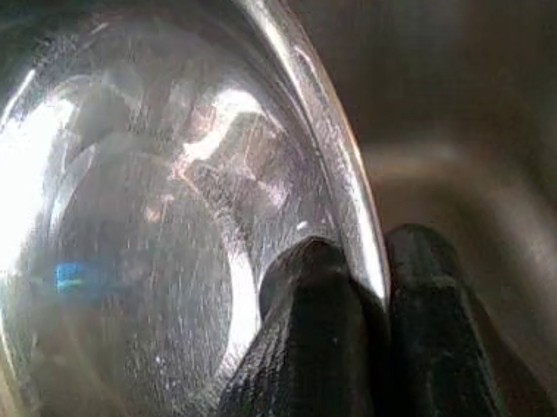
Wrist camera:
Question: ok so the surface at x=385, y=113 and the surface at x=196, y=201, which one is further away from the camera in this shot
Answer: the surface at x=385, y=113

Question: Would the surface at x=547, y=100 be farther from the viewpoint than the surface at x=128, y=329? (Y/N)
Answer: Y

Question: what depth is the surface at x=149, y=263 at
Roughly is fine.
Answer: 0.14 m

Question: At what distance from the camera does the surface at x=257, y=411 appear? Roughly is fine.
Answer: 0.06 m

